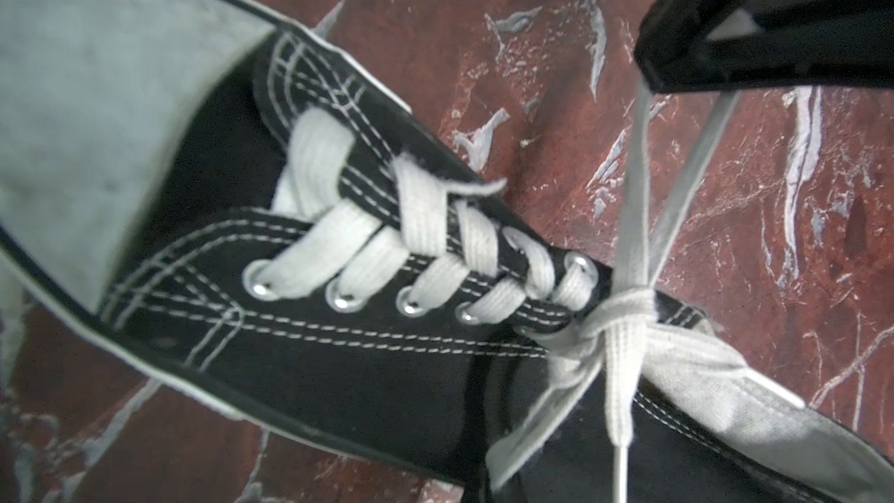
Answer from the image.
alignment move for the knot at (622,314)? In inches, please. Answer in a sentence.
I'd say 1.2 in right and 1.8 in up.
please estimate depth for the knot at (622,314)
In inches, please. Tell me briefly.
Around 3.1 in.
